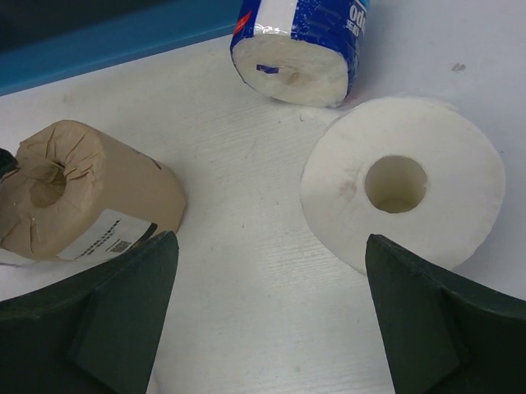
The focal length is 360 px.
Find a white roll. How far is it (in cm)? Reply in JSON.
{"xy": [404, 174], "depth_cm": 22.4}
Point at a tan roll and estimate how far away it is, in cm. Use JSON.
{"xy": [92, 197], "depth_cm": 25.4}
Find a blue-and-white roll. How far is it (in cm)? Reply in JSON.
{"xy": [298, 36], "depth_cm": 25.0}
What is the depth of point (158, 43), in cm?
41.8
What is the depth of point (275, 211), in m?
0.332
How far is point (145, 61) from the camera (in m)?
0.430
